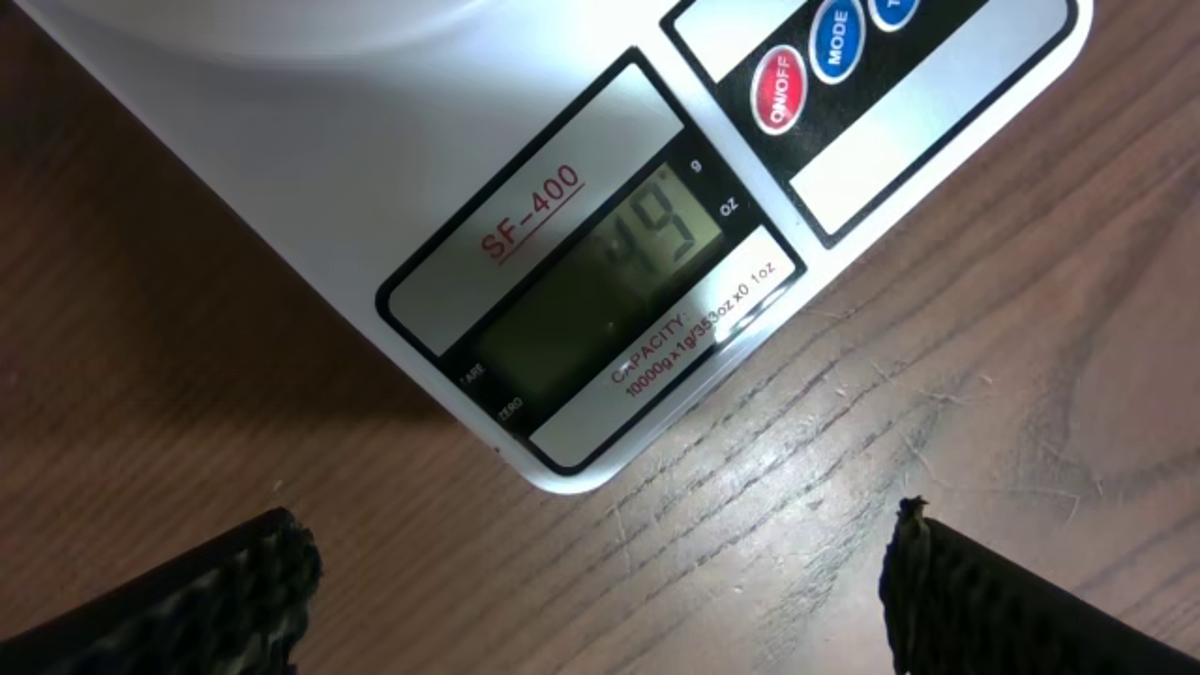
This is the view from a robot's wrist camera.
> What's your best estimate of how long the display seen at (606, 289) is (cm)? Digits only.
5.2
